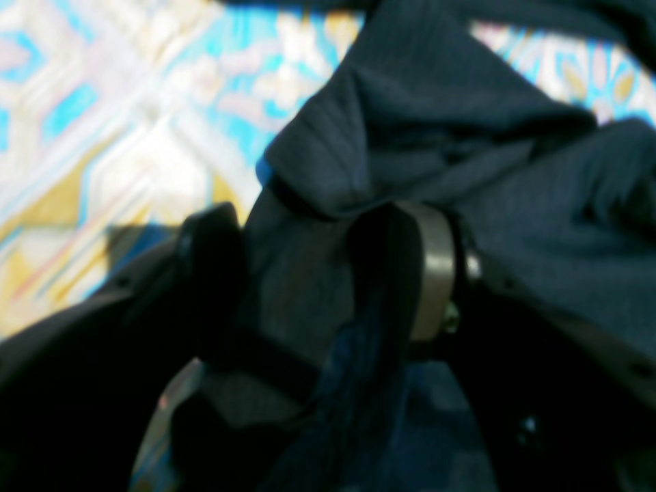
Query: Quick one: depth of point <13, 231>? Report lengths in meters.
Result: 0.110
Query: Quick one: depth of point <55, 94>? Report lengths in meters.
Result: 0.115
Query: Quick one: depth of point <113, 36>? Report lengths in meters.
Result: 0.120
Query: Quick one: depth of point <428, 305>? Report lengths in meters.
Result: 0.082
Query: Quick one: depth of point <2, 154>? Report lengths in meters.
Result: 0.111
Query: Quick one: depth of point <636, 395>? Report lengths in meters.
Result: 0.051
